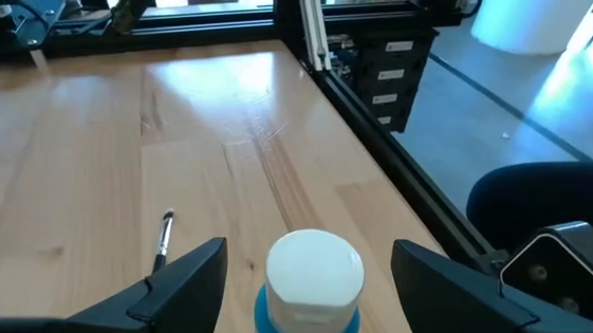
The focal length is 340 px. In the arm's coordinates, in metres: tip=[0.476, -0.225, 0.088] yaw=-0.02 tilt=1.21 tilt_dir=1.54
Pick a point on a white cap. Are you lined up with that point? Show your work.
White cap: pixel (314, 264)
Spot straight below the gripper: (308, 253)
Offset right in the image ~ -0.001 m
Offset up in the image ~ -0.013 m
Image right, in the arm's axes = (cos(yaw), sin(yaw)) = (cos(-0.02), sin(-0.02)) = (1.000, -0.020)
Image up, in the arm's axes = (-sin(yaw), cos(yaw)) = (0.020, 1.000)
Move = offset right * image right + offset up * image up = -0.001 * (1.000, -0.020) + (-0.013) * (0.020, 1.000) = (-0.001, -0.013) m
Goal = tip + move = (0.476, -0.225) + (-0.001, -0.013) = (0.475, -0.238) m
Length of the move = sqrt((-0.001)**2 + (-0.013)**2) = 0.013 m
Lined up (within 0.02 m)? 0.013 < 0.02, so yes
